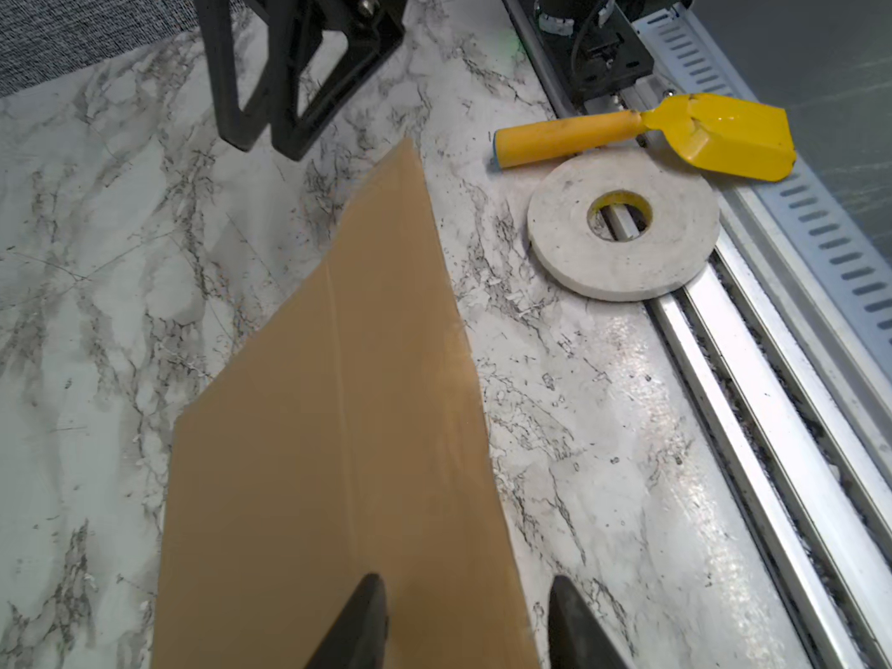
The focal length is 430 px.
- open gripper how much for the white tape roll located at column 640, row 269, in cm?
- 11.9 cm
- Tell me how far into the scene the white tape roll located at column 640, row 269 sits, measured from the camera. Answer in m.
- 0.264 m
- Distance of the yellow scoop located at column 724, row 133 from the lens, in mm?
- 279 mm
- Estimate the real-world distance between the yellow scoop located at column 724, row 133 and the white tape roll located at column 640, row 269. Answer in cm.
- 10.6 cm
